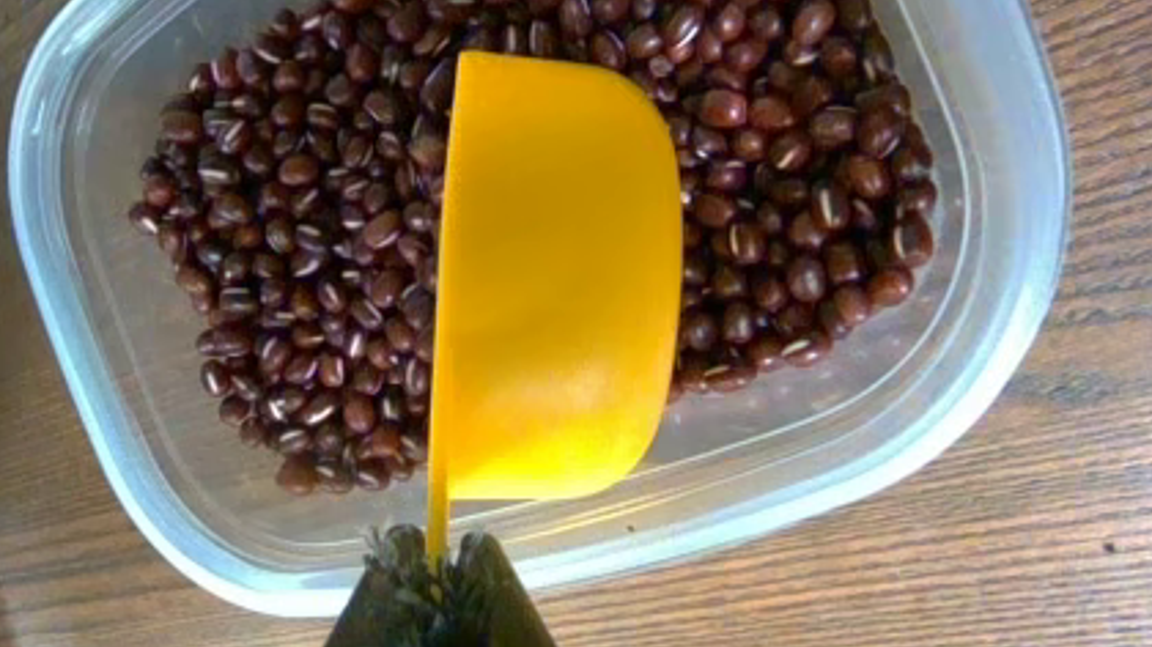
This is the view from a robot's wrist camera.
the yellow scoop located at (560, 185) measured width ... 1.2 in
